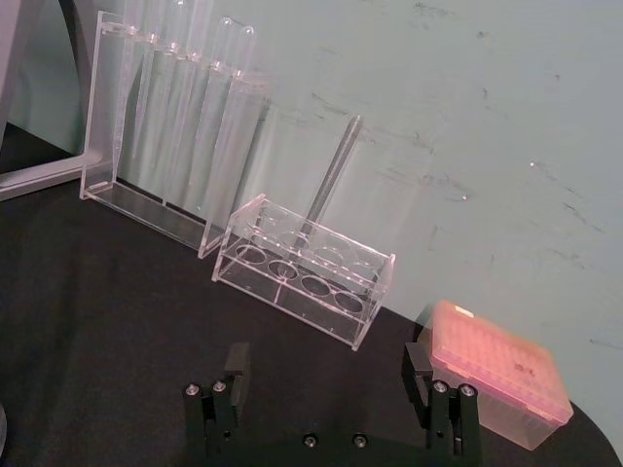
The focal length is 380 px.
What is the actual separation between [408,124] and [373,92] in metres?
0.04

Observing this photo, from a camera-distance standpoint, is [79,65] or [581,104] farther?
[79,65]

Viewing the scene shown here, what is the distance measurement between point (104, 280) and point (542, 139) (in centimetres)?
39.6

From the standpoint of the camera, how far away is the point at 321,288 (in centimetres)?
40.0

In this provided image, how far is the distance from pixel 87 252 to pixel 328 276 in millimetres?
237

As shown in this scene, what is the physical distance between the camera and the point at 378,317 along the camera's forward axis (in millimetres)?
416

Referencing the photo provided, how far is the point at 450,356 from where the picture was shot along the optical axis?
1.055 feet

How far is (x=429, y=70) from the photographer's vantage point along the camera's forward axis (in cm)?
33.8

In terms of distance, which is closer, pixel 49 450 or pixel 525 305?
pixel 49 450

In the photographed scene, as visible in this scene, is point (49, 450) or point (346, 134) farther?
point (346, 134)

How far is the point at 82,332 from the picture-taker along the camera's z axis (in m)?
0.27

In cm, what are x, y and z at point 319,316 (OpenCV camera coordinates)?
(1.0, 8.1, 37.3)

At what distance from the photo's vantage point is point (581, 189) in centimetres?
33.6

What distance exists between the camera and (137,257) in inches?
14.27

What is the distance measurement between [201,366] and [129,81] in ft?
0.95

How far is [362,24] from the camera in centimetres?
34.0

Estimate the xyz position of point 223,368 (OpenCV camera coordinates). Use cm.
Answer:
(-6.5, 10.3, 29.2)

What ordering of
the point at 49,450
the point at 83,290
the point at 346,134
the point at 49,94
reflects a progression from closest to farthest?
the point at 49,450 < the point at 83,290 < the point at 346,134 < the point at 49,94

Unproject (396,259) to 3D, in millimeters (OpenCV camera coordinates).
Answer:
(94, 27, 413)

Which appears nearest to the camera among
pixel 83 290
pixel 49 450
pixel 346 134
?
pixel 49 450

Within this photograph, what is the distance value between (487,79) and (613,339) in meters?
0.28

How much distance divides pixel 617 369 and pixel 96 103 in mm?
584

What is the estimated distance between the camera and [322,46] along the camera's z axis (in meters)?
0.36
